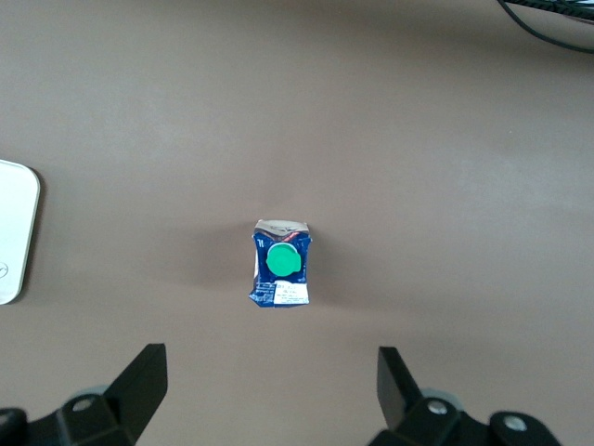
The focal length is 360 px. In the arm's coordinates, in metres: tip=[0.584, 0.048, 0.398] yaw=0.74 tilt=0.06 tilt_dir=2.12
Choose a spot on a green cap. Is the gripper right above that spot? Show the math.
Green cap: at (283, 260)
Where the gripper would land: (284, 273)
Offset right in the picture ≈ -0.001 m
Offset up in the picture ≈ 0.013 m
Picture right, in the arm's axes = (cos(yaw), sin(yaw)) = (cos(0.74), sin(0.74)) = (0.738, 0.674)
Picture up, in the arm's axes = (-sin(yaw), cos(yaw)) = (-0.674, 0.738)
Move = offset right × picture right + offset up × picture up = -0.001 × (0.738, 0.674) + 0.013 × (-0.674, 0.738) = (-0.010, 0.009) m
Target = tip + move = (0.584, 0.048) + (-0.010, 0.009) = (0.574, 0.057) m
Distance to move = √((-0.010)² + 0.009²) = 0.013 m
Lined up (within 0.02 m)? 0.013 < 0.02, so yes
